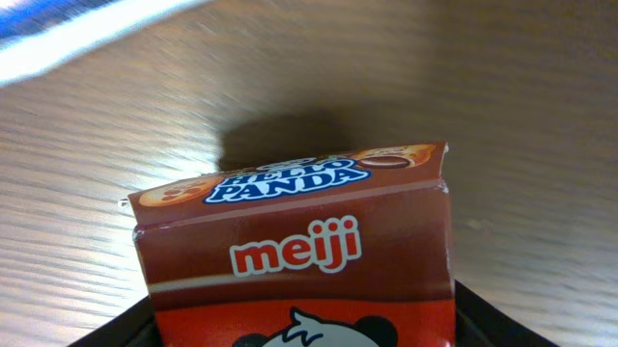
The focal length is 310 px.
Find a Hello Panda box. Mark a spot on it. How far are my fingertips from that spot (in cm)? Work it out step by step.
Where the fingertips would meet: at (305, 286), depth ≈ 9.5 cm
Hello Panda box: at (294, 247), depth ≈ 6.0 cm
Ahead = object depth − fingertip depth = 6.0 − 9.5 = -3.5 cm
Right of the fingertips ≈ -0.2 cm
Down from the fingertips ≈ -2.0 cm
Total distance = √(ahead² + right² + down²) = √((-3.5)² + (-0.2)² + (-2.0)²) = 4.0 cm
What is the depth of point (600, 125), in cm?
10.3
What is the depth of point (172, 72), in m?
0.11
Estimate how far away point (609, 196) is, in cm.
10.7
